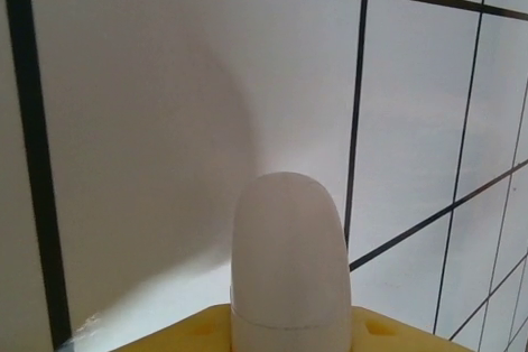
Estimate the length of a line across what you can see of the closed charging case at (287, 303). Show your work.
Physical size ~ 1.9 cm
Opposite edges: (231, 303), (350, 303)
Apparent size = 350 - 231 = 119 px
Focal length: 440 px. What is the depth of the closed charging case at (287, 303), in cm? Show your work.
Distance from the camera = focal length * physical size / apparent size = 440 * 1.9 / 119 = 7.0 cm
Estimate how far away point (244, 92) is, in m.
0.111
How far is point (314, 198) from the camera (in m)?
0.078
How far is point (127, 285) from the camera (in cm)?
9.8
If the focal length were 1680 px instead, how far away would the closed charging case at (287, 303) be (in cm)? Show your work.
Distance from the camera = focal length * physical size / apparent size = 1680 * 1.9 / 119 = 26.8 cm
